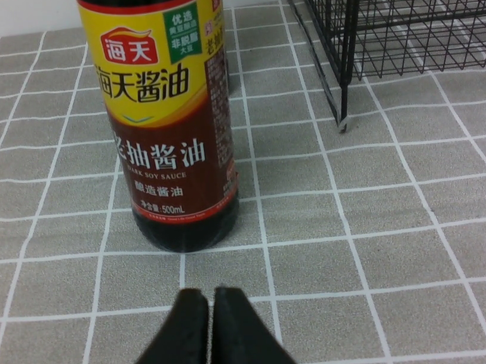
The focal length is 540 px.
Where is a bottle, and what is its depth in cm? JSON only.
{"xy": [151, 12], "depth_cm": 21.1}
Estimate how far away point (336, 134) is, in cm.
38.0
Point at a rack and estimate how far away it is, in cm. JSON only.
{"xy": [400, 22], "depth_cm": 47.8}
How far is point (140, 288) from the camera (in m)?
0.294
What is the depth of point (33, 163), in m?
0.392
